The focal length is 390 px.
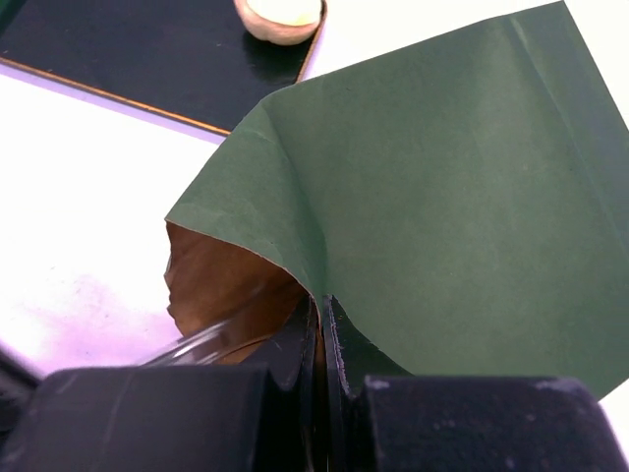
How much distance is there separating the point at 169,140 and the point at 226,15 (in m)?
0.142

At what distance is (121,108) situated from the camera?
0.352m

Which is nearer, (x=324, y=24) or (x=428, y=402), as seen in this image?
(x=428, y=402)

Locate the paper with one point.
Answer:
(320,305)

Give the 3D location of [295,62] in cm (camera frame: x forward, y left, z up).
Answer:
(36.7, 2.6, 17.2)

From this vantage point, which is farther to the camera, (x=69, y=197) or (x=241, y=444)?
(x=69, y=197)

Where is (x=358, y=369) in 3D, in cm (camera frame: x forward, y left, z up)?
(8.0, -0.7, -2.6)

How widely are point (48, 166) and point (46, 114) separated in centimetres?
5.3

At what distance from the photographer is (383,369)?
0.265 ft

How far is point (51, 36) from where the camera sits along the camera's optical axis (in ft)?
1.193

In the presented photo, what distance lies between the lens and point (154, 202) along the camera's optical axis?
1.093ft

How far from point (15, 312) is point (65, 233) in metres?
0.071

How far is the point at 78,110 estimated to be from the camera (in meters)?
0.351

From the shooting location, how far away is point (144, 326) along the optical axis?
306 mm

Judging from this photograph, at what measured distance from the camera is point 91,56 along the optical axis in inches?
14.17

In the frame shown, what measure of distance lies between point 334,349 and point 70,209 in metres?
0.325

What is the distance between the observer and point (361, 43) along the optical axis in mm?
386

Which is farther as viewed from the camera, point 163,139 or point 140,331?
point 163,139
